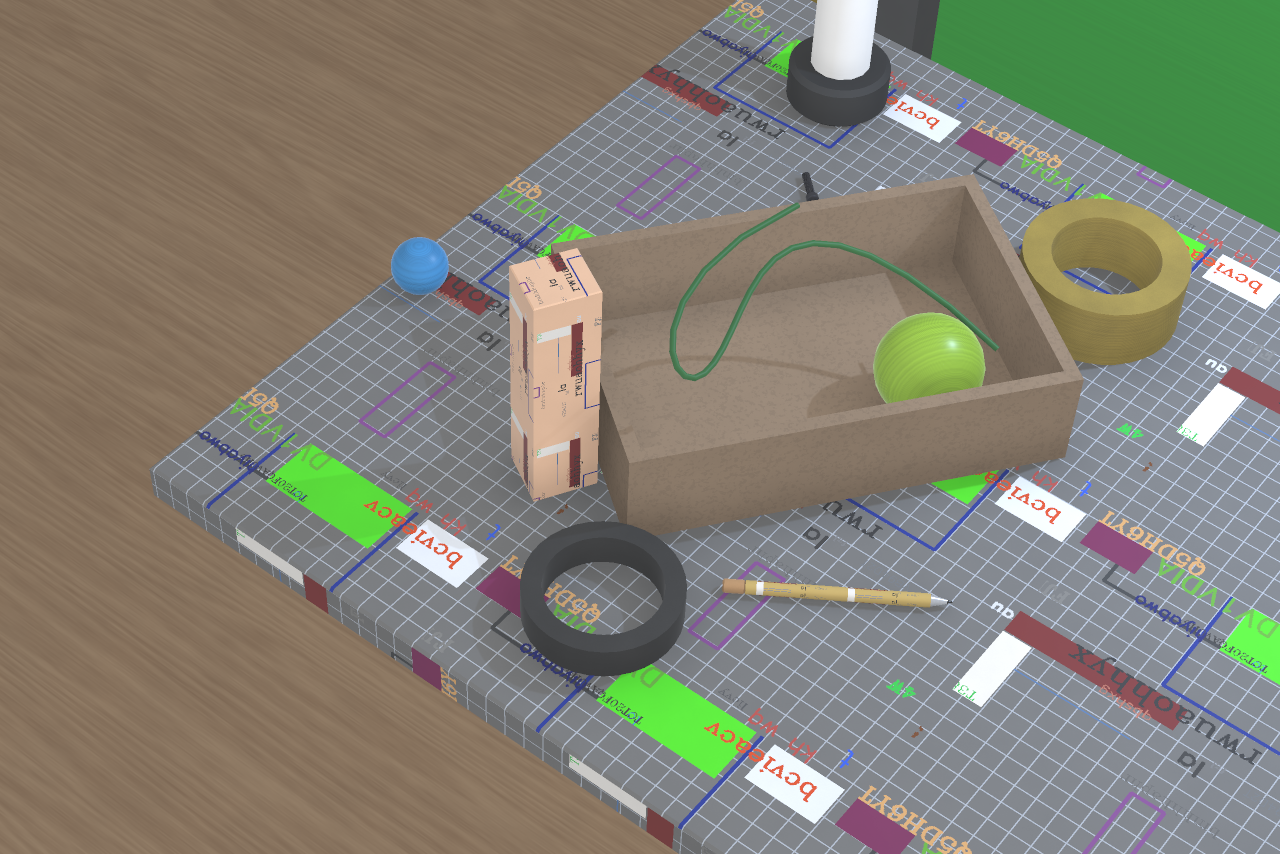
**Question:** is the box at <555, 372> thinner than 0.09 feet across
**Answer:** no

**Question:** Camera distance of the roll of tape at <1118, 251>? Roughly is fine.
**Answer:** 6 feet

